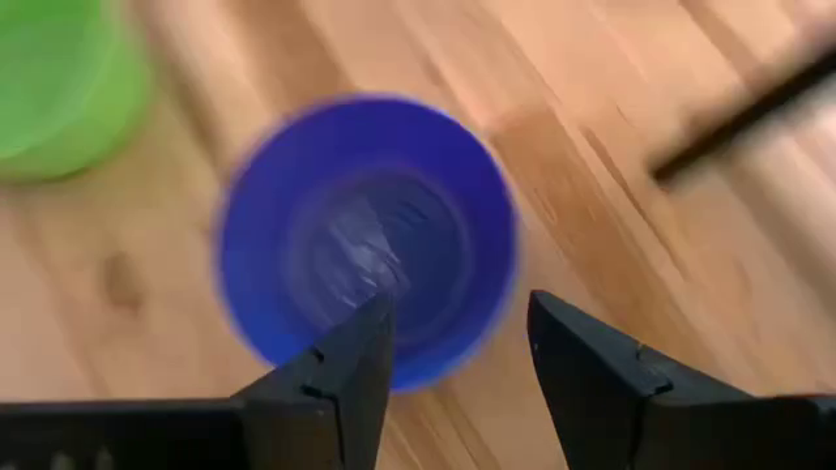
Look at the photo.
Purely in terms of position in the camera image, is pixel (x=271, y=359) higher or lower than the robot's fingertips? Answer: lower
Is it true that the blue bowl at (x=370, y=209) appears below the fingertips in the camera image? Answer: no
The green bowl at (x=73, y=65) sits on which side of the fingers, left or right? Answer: left
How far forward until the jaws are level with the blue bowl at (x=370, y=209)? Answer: approx. 4.0 in
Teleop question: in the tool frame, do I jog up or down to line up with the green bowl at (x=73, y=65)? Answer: up
